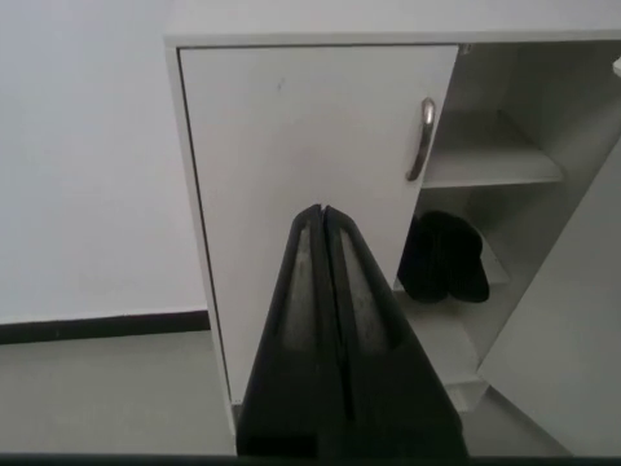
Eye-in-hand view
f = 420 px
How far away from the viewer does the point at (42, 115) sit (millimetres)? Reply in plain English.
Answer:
Approximately 603 mm.
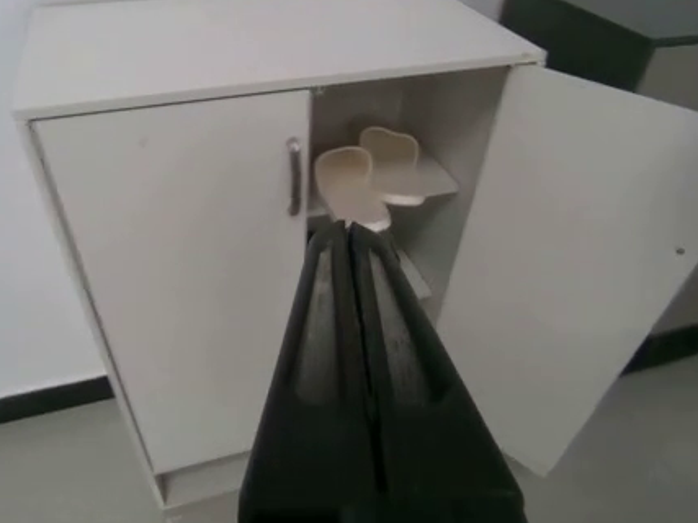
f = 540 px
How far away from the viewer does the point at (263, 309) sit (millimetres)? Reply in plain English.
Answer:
Approximately 635 mm.
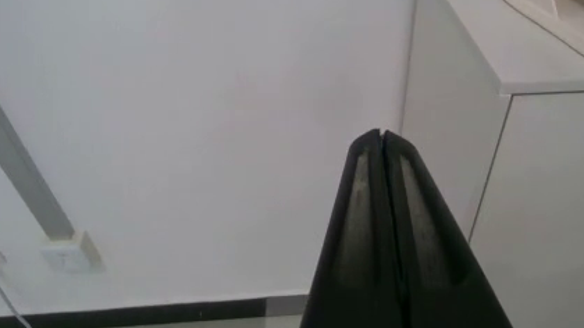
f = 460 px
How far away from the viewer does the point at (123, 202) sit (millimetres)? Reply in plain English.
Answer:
Approximately 753 mm.
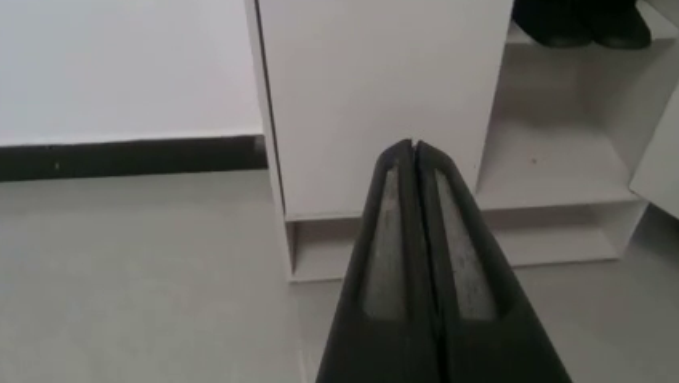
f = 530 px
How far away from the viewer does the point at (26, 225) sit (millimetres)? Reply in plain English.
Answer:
Approximately 843 mm.
